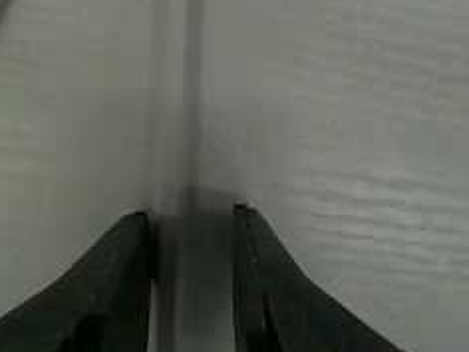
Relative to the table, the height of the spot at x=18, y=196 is 0.000 m.
